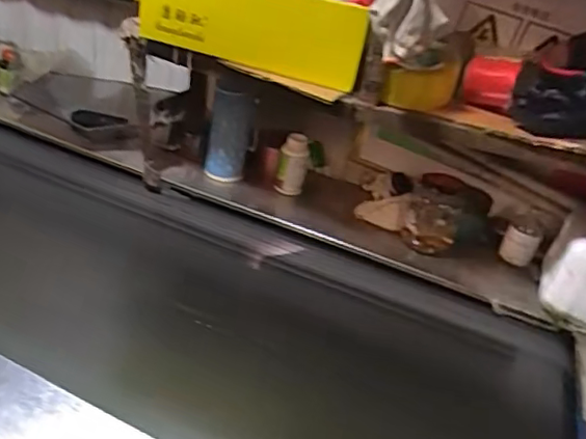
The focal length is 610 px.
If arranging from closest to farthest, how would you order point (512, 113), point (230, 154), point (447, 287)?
1. point (512, 113)
2. point (447, 287)
3. point (230, 154)

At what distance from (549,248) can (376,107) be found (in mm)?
425

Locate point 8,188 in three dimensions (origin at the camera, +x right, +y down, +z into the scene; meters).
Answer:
(-0.494, -0.054, 1.021)

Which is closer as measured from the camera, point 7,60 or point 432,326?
point 432,326

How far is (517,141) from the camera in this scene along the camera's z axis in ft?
2.62

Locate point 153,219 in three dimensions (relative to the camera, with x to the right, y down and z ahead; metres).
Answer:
(-0.235, 0.000, 1.008)

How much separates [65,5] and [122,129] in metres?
0.31

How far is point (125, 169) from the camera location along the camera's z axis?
1099mm

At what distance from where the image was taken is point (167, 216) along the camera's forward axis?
1025 millimetres

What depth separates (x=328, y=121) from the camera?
1.07 meters

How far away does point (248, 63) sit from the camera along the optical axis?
885 mm

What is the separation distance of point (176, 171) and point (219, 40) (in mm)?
337

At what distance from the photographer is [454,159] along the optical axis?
1.07 meters

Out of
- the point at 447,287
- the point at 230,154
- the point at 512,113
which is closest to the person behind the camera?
the point at 512,113

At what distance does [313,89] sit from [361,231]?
0.939 feet

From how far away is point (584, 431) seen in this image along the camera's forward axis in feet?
2.53

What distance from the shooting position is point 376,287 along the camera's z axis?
3.136 feet

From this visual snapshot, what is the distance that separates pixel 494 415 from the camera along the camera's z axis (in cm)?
79.8

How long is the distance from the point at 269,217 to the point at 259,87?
224 millimetres

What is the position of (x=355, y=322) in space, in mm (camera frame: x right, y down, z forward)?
(89, 147, 902)

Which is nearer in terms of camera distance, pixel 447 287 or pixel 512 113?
pixel 512 113

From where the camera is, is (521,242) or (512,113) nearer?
(512,113)

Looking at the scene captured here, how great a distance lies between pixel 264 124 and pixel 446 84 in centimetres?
36.7
